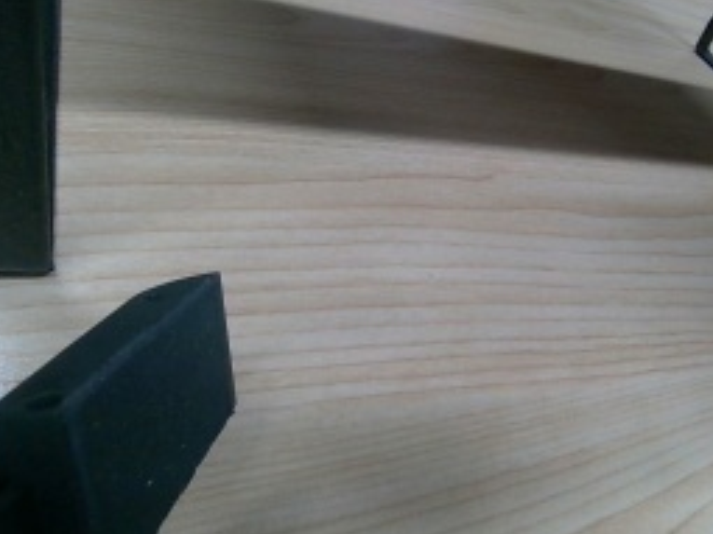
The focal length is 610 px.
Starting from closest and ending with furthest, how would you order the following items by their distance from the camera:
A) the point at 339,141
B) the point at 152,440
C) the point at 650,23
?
the point at 152,440
the point at 339,141
the point at 650,23

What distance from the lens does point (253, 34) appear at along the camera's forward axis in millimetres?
240

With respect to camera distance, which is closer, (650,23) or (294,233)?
(294,233)

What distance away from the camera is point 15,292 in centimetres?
13.9

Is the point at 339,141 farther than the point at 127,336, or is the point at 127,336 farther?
the point at 339,141

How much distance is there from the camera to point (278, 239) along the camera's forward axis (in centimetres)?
17.1

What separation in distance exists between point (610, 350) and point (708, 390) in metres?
0.035

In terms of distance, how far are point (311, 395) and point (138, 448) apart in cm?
7.1

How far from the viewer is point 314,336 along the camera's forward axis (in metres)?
0.153

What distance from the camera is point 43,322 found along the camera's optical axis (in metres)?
0.136

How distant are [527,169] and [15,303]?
0.571ft

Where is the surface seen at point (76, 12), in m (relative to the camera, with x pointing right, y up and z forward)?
(-0.092, 0.085, 0.216)

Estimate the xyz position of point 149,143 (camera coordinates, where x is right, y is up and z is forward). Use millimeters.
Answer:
(-58, 35, 182)

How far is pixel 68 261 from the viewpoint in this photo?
0.487ft

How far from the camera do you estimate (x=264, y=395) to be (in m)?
0.139

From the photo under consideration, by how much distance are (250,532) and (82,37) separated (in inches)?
6.58

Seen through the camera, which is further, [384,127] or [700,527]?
[384,127]

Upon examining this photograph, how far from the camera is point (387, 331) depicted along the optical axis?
0.160 m

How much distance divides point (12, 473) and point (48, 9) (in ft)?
0.244

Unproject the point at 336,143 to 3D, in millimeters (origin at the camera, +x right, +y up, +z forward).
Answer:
(-6, 42, 208)

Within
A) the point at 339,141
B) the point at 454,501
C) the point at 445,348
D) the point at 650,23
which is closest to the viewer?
the point at 454,501

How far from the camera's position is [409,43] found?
275mm

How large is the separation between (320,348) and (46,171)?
0.068 metres
